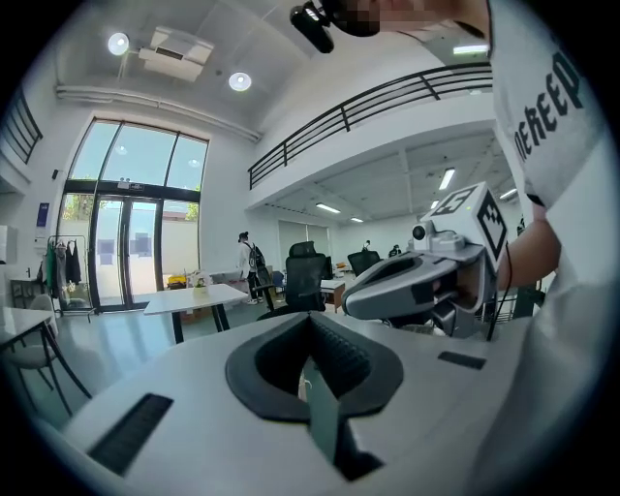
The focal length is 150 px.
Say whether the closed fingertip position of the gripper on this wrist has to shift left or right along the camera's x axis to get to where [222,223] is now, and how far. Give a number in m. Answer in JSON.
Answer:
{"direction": "left", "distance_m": 2.206}

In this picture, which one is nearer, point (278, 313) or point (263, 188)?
point (278, 313)

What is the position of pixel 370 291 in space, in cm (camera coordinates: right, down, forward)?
(4.6, 3.5, 10.1)

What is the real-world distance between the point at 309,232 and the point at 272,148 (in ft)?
11.260

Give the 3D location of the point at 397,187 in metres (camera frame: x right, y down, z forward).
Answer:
(2.314, -1.492, 3.320)

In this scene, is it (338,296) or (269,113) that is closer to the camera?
(338,296)

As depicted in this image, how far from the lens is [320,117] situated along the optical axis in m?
2.360

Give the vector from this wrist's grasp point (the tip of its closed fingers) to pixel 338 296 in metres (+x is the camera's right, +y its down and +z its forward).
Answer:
(0.463, 0.774, 2.095)

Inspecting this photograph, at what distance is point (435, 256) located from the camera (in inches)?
4.46

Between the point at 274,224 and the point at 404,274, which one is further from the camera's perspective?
the point at 274,224

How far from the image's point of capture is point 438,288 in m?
0.088

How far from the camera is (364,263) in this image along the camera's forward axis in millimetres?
1471

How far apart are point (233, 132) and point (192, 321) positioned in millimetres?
4915

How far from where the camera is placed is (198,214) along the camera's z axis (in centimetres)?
315.7

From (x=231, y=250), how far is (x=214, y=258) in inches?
18.26

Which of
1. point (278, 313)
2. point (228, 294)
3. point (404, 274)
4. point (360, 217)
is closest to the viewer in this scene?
point (404, 274)

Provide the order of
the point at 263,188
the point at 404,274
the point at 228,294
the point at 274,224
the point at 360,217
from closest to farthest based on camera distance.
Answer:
the point at 404,274, the point at 228,294, the point at 263,188, the point at 274,224, the point at 360,217

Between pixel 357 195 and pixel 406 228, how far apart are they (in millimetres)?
2913

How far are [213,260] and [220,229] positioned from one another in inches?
31.14

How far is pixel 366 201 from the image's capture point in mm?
4449

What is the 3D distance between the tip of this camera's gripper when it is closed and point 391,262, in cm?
10.9

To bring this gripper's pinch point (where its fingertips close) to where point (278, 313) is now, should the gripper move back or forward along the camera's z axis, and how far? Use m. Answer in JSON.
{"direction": "forward", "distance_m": 1.246}

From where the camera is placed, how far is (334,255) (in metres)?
6.544

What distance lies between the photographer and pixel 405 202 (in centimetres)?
445.9

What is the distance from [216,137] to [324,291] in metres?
4.864

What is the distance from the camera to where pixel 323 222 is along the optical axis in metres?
6.352

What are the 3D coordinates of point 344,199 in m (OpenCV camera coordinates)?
(1.086, -1.392, 4.273)
